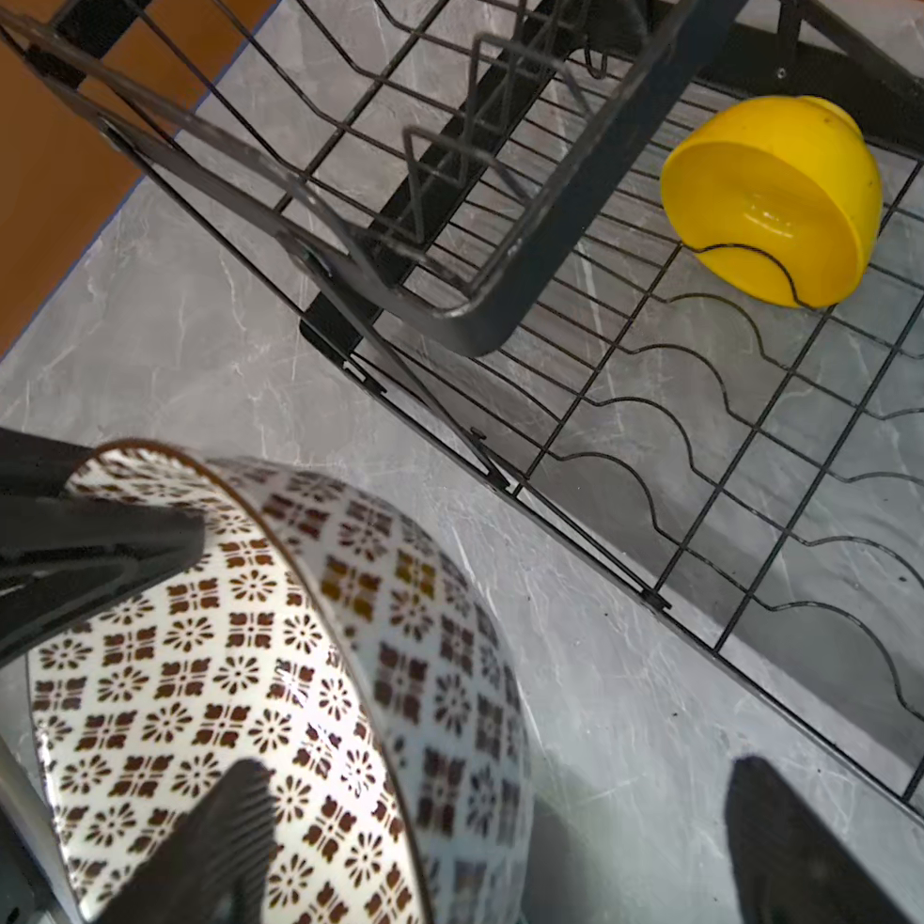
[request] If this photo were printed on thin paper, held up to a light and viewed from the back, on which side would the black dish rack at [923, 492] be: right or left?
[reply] Left
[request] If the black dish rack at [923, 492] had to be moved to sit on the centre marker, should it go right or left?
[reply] Left
